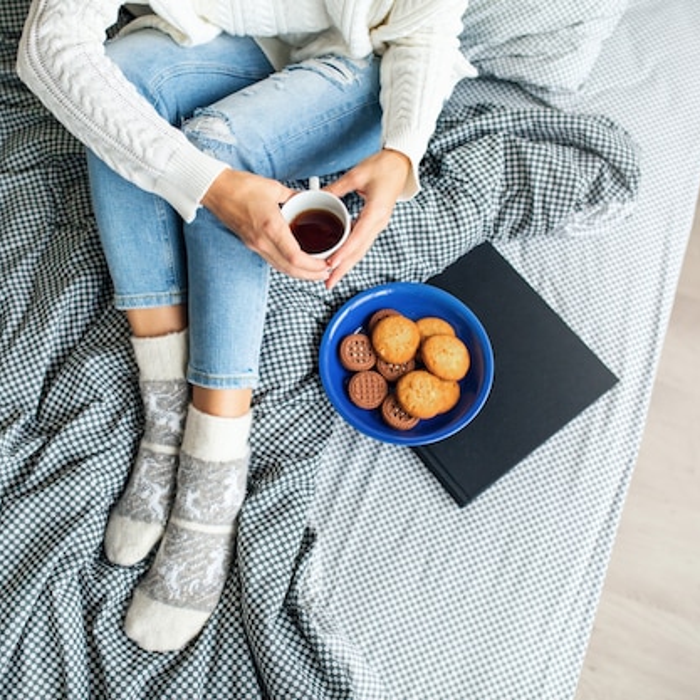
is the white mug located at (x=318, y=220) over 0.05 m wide Yes.
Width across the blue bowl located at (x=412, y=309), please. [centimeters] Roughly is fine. 22 cm.
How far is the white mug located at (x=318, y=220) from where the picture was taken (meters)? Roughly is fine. 1.31 m.
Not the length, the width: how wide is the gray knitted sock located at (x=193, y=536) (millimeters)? 87 mm.
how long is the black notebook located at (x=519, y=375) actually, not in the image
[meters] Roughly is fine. 0.28 m.
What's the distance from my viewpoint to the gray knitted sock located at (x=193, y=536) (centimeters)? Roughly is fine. 139 cm.
